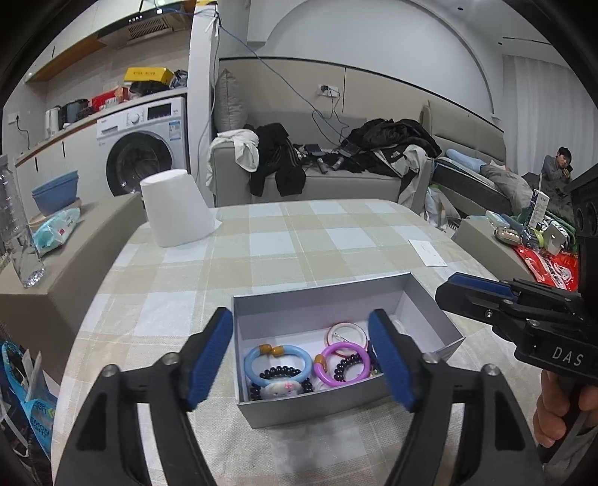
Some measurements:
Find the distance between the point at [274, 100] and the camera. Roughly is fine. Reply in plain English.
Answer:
I'd say 145 cm.
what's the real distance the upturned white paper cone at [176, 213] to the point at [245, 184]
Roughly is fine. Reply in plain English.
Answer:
~79 cm
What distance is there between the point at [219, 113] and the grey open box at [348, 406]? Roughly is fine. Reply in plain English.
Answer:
The distance is about 146 cm.
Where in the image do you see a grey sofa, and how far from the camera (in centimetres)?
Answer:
[336, 183], 118 cm
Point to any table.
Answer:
[299, 239]
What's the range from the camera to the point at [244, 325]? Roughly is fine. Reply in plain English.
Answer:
Approximately 20 cm.
